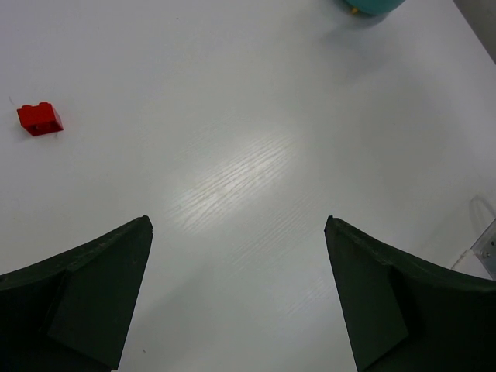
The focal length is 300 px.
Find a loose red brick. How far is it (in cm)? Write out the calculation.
Pixel: (39, 118)
Endpoints: (36, 104), (43, 134)
Apparent size = √((43 − 36)² + (134 − 104)²) = 31 px
True size ≈ 3.3 cm
Depth = focal length × true size ÷ apparent size = 300 × 3.3 ÷ 31 = 31.9 cm
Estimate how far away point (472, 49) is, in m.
0.591
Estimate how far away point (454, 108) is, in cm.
54.3
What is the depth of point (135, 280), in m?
0.129
